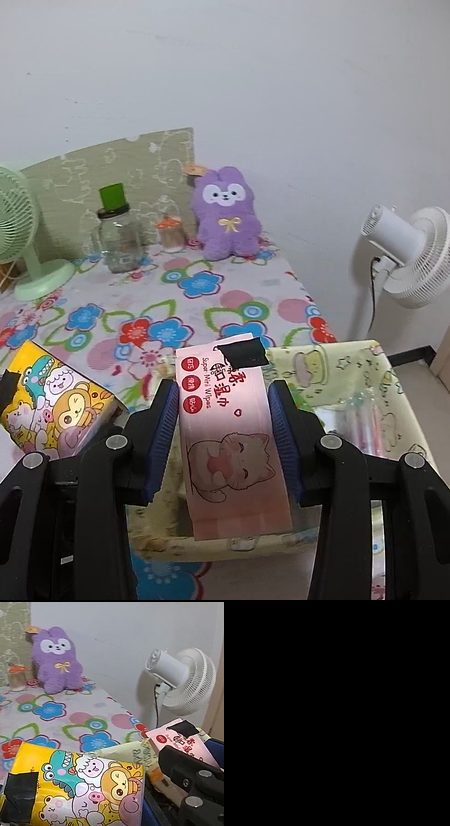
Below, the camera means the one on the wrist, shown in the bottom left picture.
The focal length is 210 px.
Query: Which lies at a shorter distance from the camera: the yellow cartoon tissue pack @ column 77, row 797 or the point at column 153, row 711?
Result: The yellow cartoon tissue pack @ column 77, row 797.
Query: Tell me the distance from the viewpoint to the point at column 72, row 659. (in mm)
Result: Around 587 millimetres.
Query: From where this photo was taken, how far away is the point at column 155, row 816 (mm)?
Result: Around 86 millimetres.
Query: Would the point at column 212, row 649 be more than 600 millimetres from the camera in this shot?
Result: Yes.
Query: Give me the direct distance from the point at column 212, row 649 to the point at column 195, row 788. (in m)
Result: Around 1.212 metres.
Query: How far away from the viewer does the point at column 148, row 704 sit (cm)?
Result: Around 102.3 centimetres.
